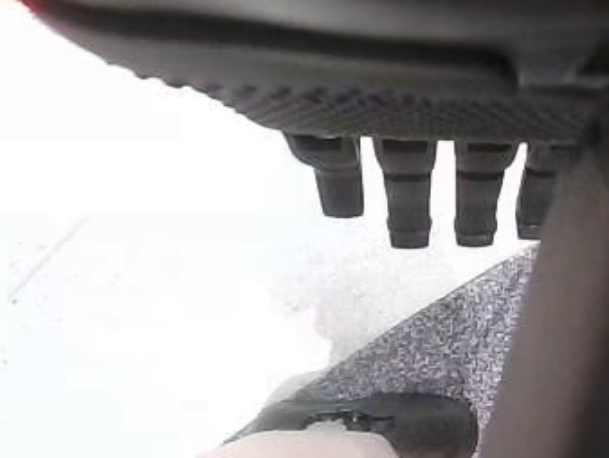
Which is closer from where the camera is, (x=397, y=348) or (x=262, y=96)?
(x=262, y=96)

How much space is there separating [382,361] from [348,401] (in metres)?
0.05

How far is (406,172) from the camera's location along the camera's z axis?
125 mm

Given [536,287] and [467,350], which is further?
[467,350]

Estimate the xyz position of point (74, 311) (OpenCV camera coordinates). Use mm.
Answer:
(-197, 75, 541)

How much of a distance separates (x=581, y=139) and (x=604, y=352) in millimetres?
26

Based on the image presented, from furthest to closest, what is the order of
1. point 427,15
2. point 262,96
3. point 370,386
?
point 370,386
point 262,96
point 427,15

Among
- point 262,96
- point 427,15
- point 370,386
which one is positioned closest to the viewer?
point 427,15

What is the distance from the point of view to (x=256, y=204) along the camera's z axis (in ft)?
1.77

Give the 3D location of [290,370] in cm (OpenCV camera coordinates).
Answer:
(-1.2, 13.1, 51.1)

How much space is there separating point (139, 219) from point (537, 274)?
50.4 cm

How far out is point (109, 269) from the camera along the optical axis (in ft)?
1.78

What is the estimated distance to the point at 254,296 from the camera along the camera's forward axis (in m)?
0.52

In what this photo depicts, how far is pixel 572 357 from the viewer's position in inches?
2.54

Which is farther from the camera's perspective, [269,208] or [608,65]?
[269,208]

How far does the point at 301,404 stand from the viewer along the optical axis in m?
0.50

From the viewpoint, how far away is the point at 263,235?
53.3 cm

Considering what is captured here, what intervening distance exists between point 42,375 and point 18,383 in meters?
0.02

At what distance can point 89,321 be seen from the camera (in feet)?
1.77

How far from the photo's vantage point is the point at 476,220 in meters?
0.14

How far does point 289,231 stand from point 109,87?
20.7cm

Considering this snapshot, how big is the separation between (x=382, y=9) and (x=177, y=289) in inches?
19.72

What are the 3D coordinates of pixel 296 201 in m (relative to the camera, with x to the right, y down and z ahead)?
(-0.006, -0.025, 0.536)
